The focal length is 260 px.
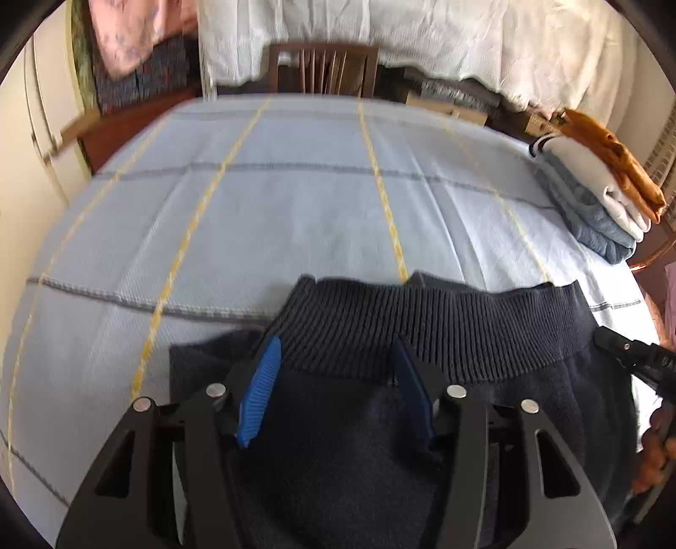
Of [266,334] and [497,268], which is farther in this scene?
[497,268]

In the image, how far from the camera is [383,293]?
0.137m

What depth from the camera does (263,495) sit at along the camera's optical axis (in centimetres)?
7.6

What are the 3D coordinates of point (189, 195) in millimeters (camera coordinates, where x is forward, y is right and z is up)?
(198, -130, 74)

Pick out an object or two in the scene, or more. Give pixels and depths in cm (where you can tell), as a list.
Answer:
- wide ribbed band [444, 320]
- wooden chair [323, 68]: 64.5 cm
- navy garment [380, 422]: 9.8 cm
- pale blue tablecloth [295, 202]: 20.2 cm

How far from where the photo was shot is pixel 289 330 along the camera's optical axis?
12.3 centimetres

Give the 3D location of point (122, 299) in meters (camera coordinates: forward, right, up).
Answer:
(0.132, -0.143, -0.014)

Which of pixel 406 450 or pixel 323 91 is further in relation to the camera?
pixel 323 91

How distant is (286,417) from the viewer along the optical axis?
0.320ft

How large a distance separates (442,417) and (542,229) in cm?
29.4

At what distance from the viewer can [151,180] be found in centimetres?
20.9

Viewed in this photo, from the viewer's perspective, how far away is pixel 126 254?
0.153 m

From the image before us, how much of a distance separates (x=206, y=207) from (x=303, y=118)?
0.718 feet

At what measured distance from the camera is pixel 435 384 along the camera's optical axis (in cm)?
7.8

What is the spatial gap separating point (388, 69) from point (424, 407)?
3.372ft

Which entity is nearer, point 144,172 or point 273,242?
point 273,242

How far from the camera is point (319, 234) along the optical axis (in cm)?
18.4

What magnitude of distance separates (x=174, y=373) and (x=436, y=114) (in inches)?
21.64
